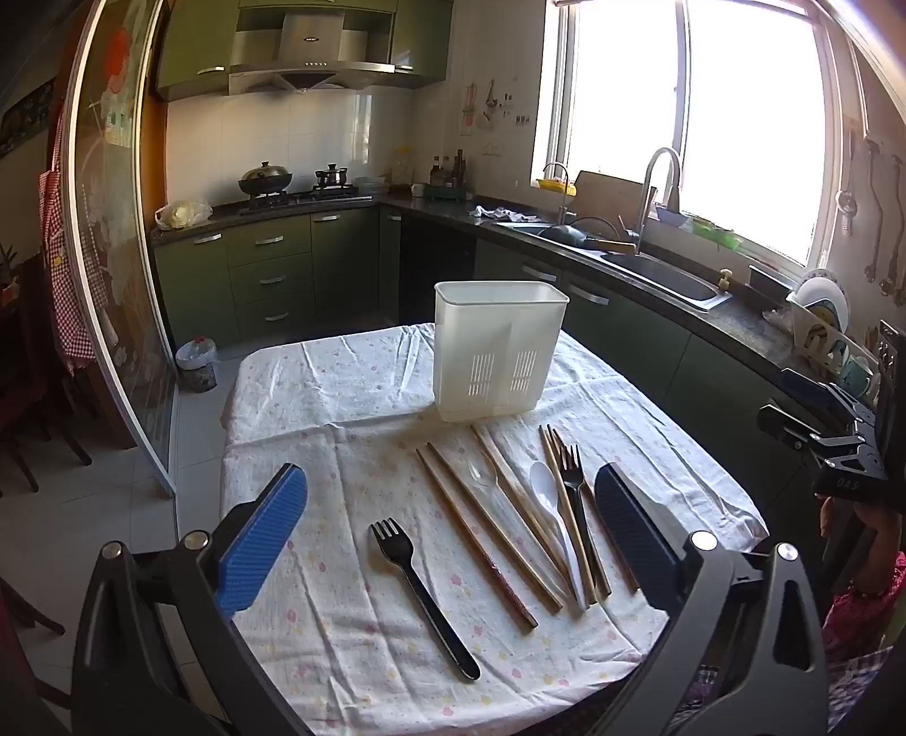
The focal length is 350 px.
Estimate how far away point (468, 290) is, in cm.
38.8
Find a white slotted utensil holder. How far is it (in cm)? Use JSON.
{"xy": [499, 351], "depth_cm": 37.9}
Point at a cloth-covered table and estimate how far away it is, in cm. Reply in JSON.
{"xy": [339, 650], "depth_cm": 19.0}
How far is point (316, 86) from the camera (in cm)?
151.3
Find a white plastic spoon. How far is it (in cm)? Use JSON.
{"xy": [546, 486], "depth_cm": 34.4}
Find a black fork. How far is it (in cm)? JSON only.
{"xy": [575, 486], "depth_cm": 34.0}
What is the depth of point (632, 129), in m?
1.115
